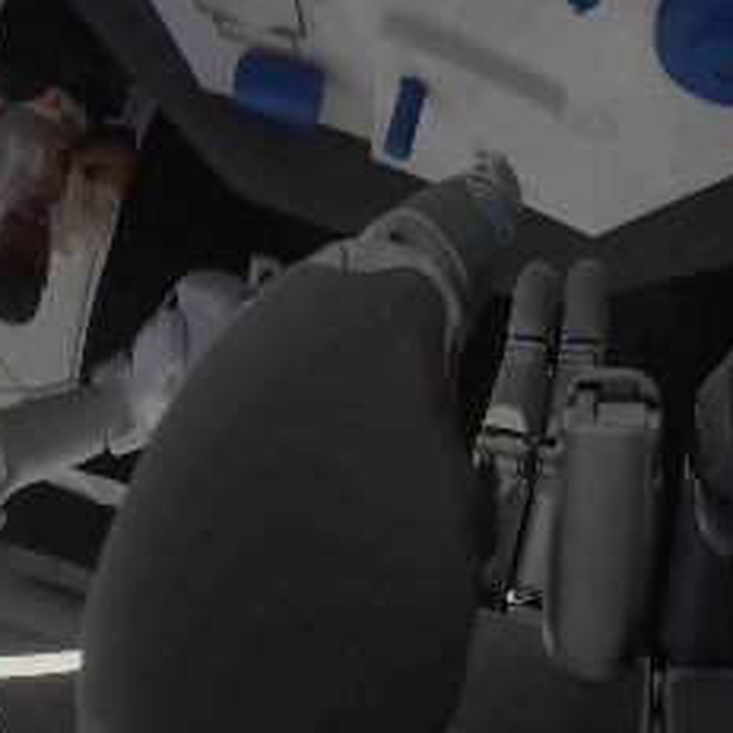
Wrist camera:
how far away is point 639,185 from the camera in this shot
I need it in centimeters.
24.9
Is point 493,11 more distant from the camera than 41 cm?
nope
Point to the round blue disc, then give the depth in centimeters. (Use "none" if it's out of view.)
728,23, 9.7 cm
